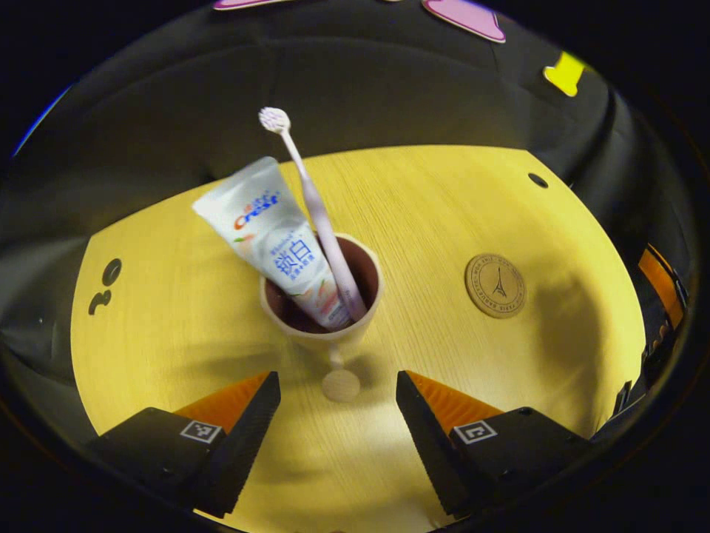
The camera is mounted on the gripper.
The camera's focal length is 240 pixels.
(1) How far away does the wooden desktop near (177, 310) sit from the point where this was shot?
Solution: 21.6 cm
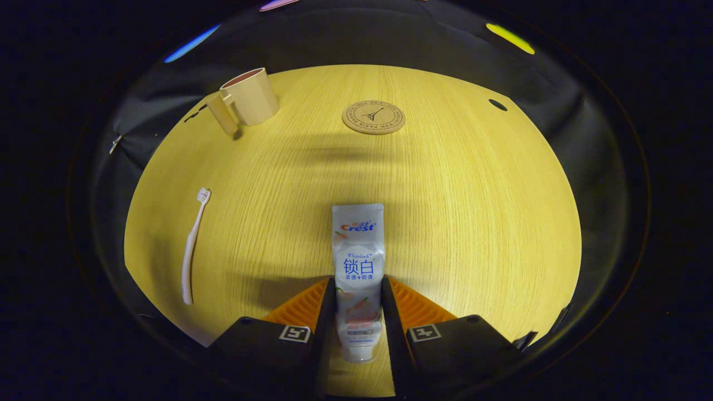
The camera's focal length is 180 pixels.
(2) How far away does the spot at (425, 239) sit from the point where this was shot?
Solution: 16.3 cm
